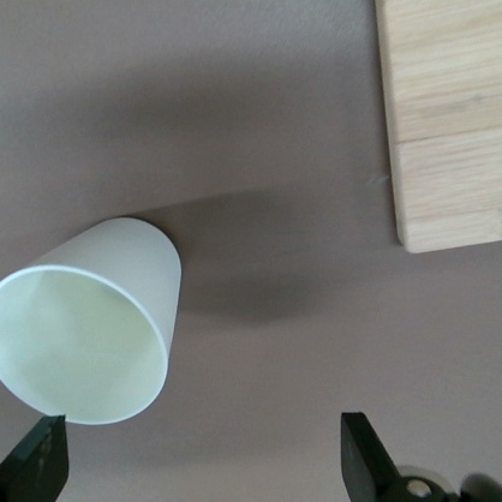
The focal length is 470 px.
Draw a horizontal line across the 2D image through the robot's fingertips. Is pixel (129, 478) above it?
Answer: No
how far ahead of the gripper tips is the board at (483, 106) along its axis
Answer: Approximately 47mm
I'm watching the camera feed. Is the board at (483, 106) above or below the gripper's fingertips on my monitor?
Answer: Above
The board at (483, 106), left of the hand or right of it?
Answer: Right
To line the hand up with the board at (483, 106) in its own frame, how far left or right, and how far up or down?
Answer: Right: 118mm, up: 118mm
